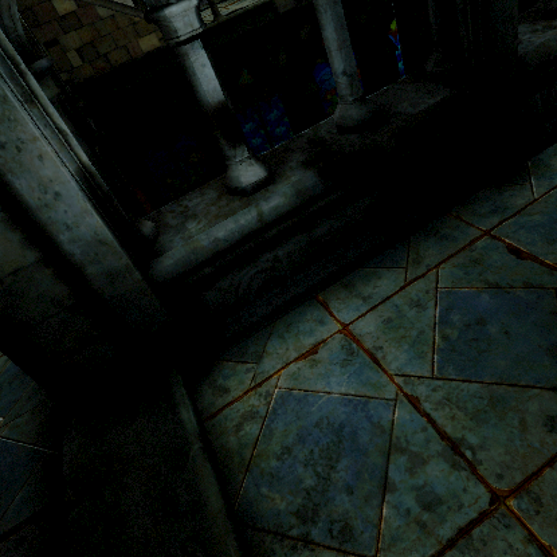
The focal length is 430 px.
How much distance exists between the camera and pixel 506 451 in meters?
2.22

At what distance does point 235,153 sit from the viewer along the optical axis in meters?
2.87

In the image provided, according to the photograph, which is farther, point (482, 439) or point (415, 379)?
point (415, 379)

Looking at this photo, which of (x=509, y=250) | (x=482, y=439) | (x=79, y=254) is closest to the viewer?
(x=482, y=439)

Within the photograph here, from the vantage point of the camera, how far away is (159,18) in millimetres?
2266

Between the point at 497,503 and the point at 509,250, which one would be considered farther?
the point at 509,250

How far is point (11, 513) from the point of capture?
2.90 metres

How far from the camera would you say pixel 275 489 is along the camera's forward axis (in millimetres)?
2506

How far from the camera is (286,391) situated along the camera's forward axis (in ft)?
9.61

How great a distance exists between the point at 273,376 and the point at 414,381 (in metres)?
0.94

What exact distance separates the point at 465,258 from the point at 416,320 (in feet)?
2.21

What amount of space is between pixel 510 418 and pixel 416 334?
0.73 meters

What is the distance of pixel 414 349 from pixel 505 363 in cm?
53

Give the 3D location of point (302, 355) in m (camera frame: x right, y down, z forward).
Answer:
(0.18, 0.52, 3.09)

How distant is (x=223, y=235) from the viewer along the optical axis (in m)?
2.84

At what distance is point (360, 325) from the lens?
10.2 feet

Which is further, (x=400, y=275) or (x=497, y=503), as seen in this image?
(x=400, y=275)

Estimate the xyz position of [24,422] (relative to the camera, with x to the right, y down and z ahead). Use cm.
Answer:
(-191, 106, 345)

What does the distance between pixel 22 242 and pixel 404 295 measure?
2.47 meters

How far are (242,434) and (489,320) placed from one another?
1724 mm

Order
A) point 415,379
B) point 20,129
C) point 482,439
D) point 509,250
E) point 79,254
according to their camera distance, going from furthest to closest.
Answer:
point 509,250 → point 415,379 → point 79,254 → point 482,439 → point 20,129

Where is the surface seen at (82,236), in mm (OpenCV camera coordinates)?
(-1099, -245, 2438)

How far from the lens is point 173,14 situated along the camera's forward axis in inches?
87.8
